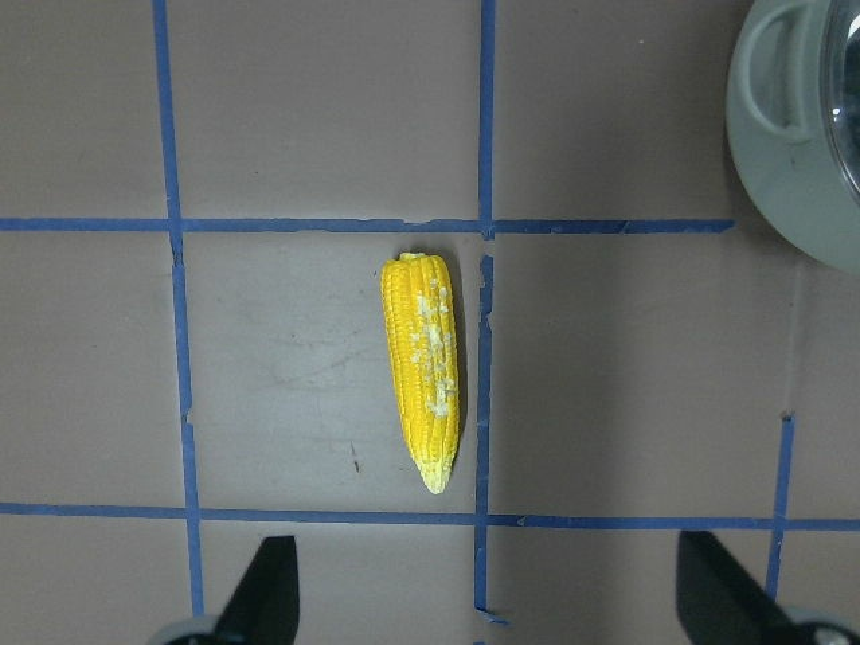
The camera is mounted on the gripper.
Picture this frame reflected across its vertical center line. On which side of the lid, right or left, does the corn land?
right
From this camera angle, which side of the corn should you search to find the lid: left or right?
right
